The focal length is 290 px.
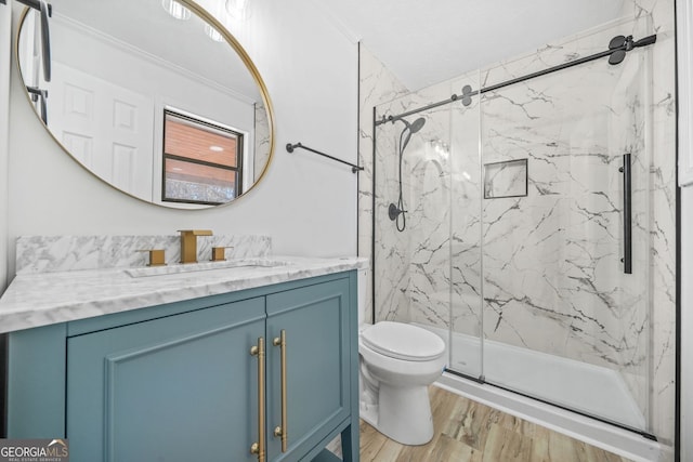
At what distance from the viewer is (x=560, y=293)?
2172mm

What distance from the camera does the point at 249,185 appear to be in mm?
1342

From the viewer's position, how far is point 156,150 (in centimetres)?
105

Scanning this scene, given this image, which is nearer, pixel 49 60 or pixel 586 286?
pixel 49 60

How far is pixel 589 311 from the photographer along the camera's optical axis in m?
2.06

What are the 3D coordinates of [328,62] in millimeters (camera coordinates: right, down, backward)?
(-118, -1119, -1900)

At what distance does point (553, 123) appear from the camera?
2.19 meters

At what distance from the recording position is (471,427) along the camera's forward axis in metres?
1.52

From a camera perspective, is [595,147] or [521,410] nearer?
[521,410]

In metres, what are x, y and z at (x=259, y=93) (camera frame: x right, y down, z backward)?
(-0.42, -0.67, -1.40)

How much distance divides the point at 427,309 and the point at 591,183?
1522 mm

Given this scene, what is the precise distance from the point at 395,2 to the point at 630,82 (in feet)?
4.79

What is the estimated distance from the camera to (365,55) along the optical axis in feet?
7.35

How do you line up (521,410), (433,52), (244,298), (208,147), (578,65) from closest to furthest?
(244,298) → (208,147) → (521,410) → (578,65) → (433,52)

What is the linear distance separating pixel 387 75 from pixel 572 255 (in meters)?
2.07

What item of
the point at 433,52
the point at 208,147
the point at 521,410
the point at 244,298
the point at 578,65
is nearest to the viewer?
the point at 244,298

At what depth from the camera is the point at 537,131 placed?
89.0 inches

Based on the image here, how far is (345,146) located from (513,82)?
121 cm

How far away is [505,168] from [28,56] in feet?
8.87

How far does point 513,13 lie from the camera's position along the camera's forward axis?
1.88m

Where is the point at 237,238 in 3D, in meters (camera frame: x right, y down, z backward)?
(-0.49, 0.03, -1.30)

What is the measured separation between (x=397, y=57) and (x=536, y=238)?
6.00ft

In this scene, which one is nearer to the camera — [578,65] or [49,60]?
[49,60]
